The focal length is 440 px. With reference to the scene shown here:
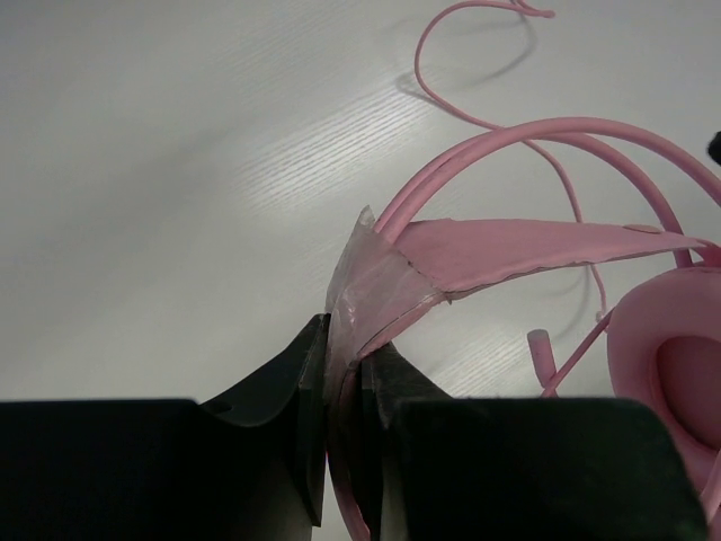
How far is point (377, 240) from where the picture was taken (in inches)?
5.21

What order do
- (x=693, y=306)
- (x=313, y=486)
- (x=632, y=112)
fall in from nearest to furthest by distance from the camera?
(x=313, y=486)
(x=693, y=306)
(x=632, y=112)

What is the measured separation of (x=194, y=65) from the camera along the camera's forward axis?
0.38 m

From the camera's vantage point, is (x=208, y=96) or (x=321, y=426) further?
(x=208, y=96)

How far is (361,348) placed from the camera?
0.355 feet

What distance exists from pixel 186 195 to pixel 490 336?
0.981 feet

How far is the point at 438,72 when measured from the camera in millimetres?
417

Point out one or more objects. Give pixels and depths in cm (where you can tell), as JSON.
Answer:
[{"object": "round padded cup", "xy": [670, 383], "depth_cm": 18.2}, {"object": "thin pink hoops", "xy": [563, 125]}]

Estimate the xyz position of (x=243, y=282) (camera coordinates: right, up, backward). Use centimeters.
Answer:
(-10.2, -0.5, -37.5)

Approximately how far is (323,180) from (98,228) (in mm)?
190

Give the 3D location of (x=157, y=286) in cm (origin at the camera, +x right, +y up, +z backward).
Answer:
(-17.1, -0.8, -36.2)

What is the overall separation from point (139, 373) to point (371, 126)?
291 millimetres

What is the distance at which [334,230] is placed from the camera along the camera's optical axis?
39.1cm

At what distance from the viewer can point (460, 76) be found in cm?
42.1

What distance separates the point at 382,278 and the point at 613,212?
1.356ft

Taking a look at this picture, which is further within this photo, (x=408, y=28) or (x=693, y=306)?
(x=408, y=28)

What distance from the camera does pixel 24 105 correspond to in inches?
13.80

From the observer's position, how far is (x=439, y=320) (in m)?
0.41
